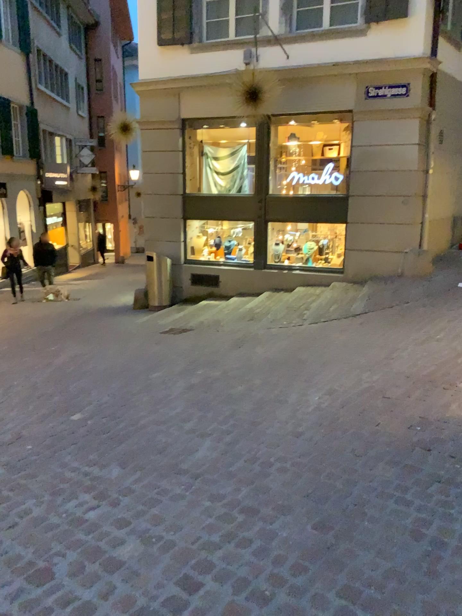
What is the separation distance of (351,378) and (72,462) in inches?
93.0

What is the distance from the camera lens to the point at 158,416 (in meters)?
3.68

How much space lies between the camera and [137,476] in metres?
2.80

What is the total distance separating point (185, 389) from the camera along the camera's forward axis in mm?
4250

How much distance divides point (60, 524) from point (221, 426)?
1319 millimetres

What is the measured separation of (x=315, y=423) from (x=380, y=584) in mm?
1499

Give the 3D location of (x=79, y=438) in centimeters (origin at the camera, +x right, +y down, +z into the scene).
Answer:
(-99, 90, 336)

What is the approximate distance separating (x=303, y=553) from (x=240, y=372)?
8.52 feet

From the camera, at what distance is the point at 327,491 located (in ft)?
8.43

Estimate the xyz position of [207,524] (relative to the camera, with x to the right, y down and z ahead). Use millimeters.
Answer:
(-105, 1012, 2311)

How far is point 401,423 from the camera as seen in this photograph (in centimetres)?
333

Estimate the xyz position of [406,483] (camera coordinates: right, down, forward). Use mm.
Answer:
(906, 936, 2617)

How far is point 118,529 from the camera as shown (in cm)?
230

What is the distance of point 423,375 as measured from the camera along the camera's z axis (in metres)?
4.25

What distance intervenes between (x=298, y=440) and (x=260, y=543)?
1.05 metres

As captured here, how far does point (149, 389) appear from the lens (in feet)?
14.2

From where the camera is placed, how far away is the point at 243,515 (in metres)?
2.38
